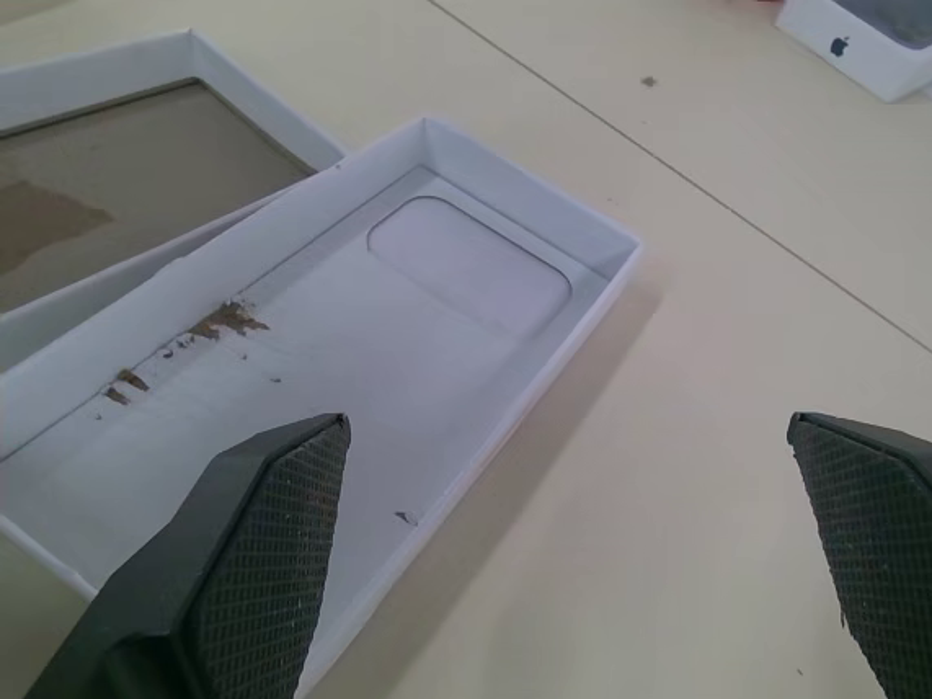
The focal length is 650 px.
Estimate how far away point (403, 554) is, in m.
0.157
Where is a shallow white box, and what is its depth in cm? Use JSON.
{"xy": [421, 284], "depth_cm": 23.1}
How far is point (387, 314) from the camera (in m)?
0.219
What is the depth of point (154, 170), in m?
0.230
